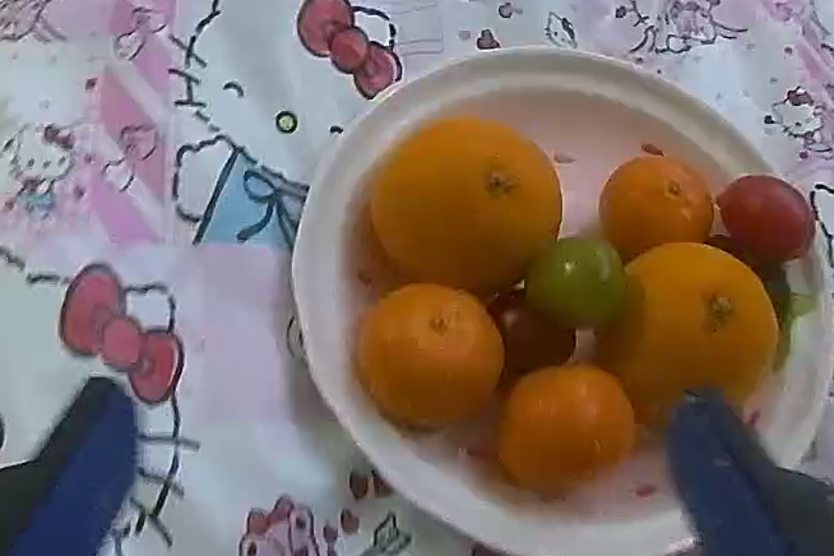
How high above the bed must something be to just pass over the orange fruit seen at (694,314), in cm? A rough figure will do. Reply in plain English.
Measured up from the bed, the highest point of the orange fruit seen at (694,314) is at 5 centimeters.
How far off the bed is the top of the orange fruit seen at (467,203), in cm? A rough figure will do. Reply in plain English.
Measured up from the bed, the highest point of the orange fruit seen at (467,203) is at 4 centimeters.
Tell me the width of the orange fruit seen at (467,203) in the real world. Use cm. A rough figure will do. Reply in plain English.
The orange fruit seen at (467,203) is roughly 6 centimeters across.
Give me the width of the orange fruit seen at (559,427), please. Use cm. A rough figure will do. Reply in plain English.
Measured across, the orange fruit seen at (559,427) comes to 4 centimeters.
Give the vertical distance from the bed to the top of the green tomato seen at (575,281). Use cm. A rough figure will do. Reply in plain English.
Measured up from the bed, the highest point of the green tomato seen at (575,281) is at 4 centimeters.
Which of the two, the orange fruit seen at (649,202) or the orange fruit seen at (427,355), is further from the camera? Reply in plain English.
Of the orange fruit seen at (649,202) and the orange fruit seen at (427,355), the one farther from the camera is the orange fruit seen at (649,202).
